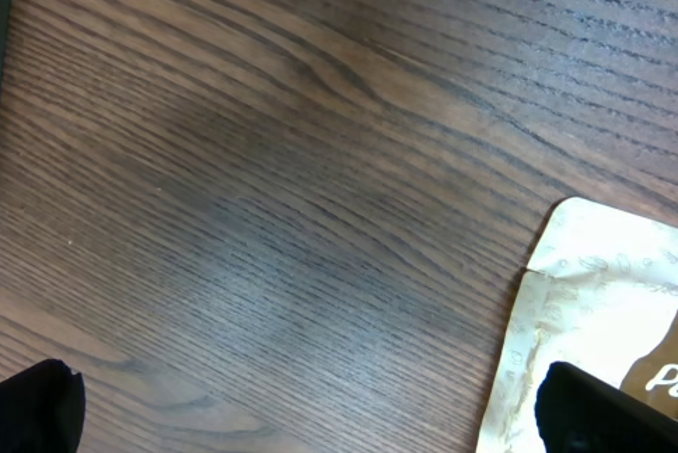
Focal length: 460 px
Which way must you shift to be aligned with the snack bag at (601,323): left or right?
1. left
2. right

2

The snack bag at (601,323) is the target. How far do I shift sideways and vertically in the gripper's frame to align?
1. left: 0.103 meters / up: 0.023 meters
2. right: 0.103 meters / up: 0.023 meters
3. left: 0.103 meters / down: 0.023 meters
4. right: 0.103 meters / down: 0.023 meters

4

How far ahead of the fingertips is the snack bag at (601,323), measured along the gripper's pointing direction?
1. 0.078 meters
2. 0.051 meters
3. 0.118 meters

2

